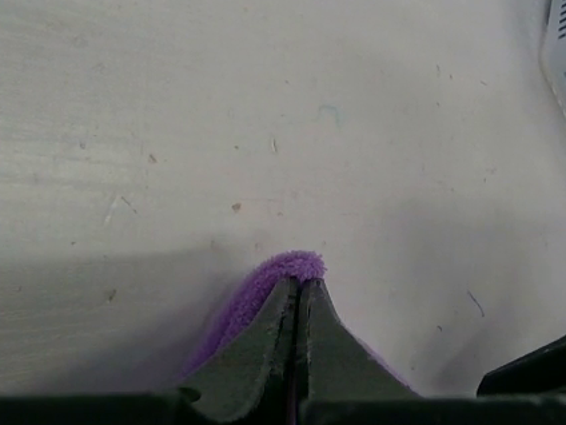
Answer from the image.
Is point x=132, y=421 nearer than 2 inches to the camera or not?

Yes

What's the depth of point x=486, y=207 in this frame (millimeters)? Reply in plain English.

The range from the camera to point x=486, y=207 is 313 millimeters.

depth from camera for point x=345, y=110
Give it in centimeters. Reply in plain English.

The distance between the lens and point x=345, y=110 is 22 centimeters.

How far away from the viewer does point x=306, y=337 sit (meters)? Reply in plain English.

From the lens, point x=306, y=337 is about 0.10 meters away.

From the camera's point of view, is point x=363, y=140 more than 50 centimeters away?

No

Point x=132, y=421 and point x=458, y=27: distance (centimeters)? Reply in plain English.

A straight line from point x=132, y=421 to point x=458, y=27 would be 33 centimeters long.

